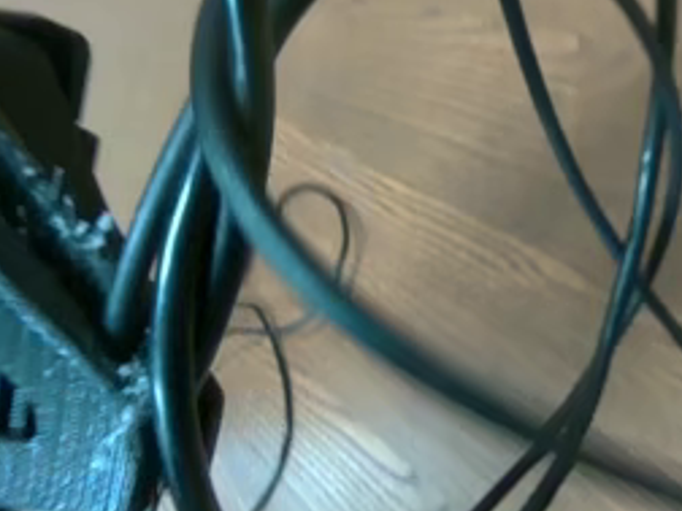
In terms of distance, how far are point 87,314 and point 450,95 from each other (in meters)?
0.499

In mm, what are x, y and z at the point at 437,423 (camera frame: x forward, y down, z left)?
(541, 104, -61)

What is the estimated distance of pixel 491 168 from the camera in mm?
540

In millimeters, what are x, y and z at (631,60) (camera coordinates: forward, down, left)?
(456, -106, -157)

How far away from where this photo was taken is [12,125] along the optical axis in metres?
0.132

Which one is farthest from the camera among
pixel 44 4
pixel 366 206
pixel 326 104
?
pixel 44 4

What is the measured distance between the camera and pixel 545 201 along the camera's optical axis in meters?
0.495

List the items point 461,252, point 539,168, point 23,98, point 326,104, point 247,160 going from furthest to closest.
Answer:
point 326,104 > point 461,252 > point 539,168 > point 23,98 > point 247,160

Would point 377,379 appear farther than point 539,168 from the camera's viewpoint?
Yes

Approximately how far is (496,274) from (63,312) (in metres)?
0.426

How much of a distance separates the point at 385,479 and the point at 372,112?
0.271 meters

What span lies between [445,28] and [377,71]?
3.15 inches

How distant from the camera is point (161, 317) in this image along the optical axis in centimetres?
10.5

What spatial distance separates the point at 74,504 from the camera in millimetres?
112

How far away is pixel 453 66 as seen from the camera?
591 mm

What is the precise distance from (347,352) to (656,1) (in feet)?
1.067

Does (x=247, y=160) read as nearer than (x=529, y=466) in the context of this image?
Yes

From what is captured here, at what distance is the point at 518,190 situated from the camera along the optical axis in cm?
51.5

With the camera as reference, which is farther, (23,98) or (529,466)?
(529,466)

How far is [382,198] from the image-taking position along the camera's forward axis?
2.078ft

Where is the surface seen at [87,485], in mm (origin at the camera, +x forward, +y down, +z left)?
(111, 27, 29)

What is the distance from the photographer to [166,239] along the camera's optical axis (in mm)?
104

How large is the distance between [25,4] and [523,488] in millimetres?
621
